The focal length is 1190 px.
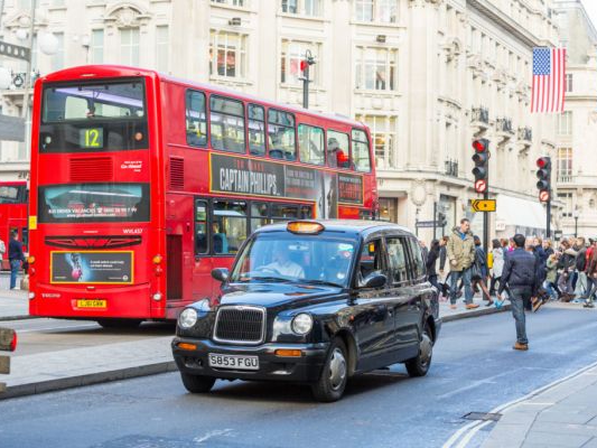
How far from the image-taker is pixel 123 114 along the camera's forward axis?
1893cm

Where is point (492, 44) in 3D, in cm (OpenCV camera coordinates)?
(1209, -1122, 7398)

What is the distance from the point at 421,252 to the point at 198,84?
6.69m

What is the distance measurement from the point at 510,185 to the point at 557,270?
4235 cm

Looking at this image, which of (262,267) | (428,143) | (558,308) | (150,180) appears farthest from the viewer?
(428,143)

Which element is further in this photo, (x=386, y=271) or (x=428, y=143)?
(x=428, y=143)

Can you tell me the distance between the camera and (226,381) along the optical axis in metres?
13.2

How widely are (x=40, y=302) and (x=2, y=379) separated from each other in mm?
7791

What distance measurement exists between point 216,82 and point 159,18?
12.6 feet

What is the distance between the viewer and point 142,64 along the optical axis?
177 feet

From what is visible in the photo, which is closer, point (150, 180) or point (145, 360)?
point (145, 360)

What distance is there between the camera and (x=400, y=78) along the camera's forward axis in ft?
198

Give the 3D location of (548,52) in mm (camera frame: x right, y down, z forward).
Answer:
(7879, -5423, 37371)

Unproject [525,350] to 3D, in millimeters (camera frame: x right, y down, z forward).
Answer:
(3463, 1919, 18051)

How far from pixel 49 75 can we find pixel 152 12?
116 ft

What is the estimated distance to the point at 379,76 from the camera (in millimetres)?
60078

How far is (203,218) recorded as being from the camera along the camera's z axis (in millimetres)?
20038

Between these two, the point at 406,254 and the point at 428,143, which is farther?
the point at 428,143

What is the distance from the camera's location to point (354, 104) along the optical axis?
58.9 m

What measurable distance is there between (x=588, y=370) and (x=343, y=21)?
4591 cm

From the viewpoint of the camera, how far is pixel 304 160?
23.0 m

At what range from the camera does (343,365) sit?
11.6 m

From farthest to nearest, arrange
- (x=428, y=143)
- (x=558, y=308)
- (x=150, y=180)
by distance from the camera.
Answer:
(x=428, y=143) → (x=558, y=308) → (x=150, y=180)
